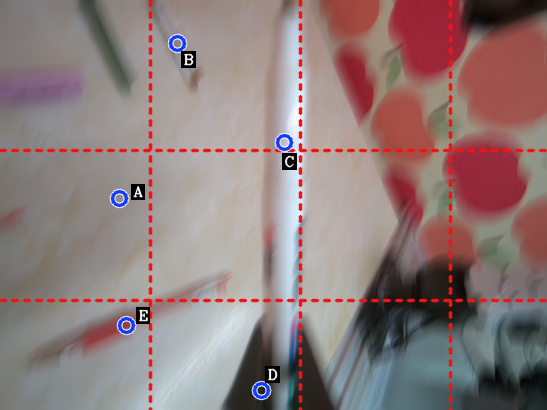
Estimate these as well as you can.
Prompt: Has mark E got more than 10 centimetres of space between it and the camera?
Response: yes

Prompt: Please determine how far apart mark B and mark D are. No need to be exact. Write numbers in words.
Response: thirty-one centimetres

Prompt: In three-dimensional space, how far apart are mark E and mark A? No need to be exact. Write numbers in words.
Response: nine centimetres

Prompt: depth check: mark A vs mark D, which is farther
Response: mark A

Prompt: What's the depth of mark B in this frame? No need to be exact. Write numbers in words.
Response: twenty-six centimetres

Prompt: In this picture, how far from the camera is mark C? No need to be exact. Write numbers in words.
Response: five centimetres

